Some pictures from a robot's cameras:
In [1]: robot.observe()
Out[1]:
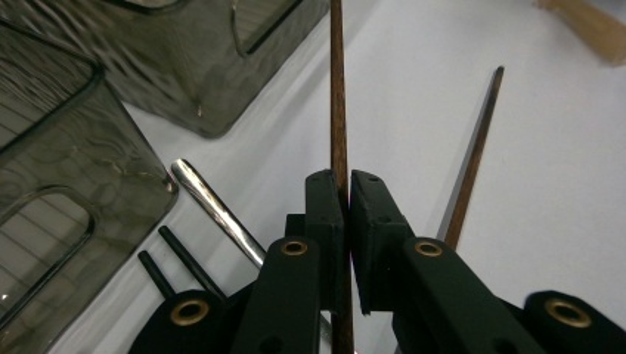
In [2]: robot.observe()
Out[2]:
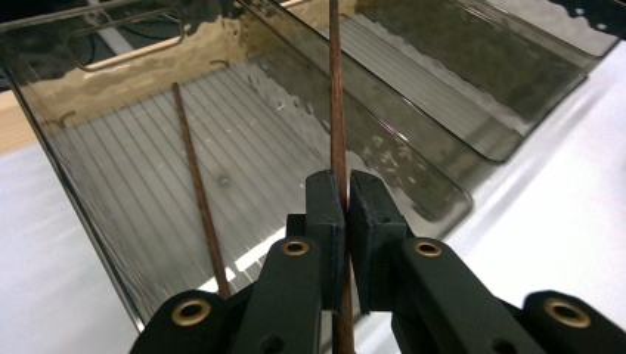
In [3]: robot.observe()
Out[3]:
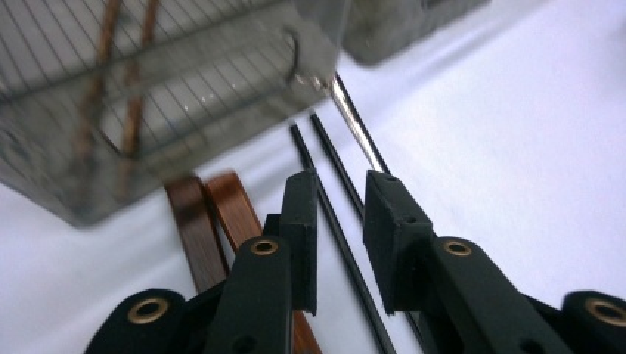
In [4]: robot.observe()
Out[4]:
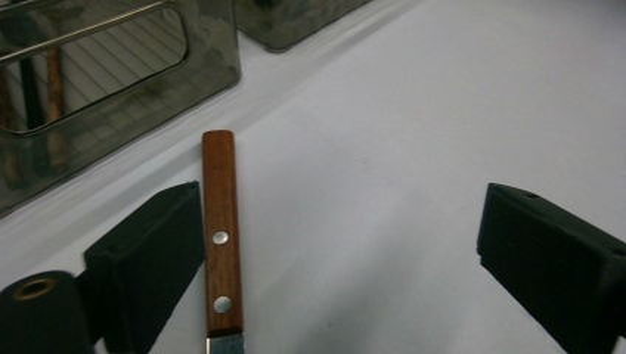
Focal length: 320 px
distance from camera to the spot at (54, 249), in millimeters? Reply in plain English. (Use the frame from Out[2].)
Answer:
The spot at (54, 249) sits about 196 mm away.
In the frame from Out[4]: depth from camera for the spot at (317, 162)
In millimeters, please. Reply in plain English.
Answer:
Around 174 mm.
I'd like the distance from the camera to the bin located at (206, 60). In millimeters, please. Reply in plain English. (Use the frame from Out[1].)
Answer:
Estimated at 142 mm.
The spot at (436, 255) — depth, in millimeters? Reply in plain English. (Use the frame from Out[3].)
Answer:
67 mm.
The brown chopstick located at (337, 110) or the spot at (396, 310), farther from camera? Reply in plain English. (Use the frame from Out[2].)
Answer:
The brown chopstick located at (337, 110), by depth.
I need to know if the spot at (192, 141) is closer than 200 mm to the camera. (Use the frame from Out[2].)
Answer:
No
